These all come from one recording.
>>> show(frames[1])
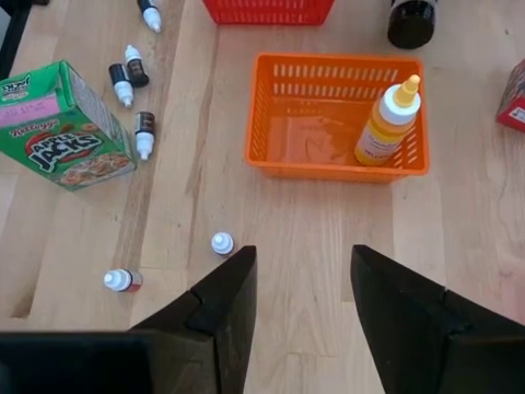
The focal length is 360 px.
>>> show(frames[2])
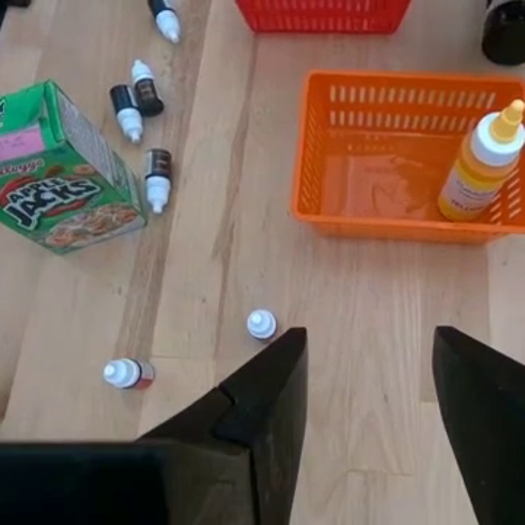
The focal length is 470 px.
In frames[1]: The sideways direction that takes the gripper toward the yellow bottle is right.
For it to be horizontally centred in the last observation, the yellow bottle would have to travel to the left.
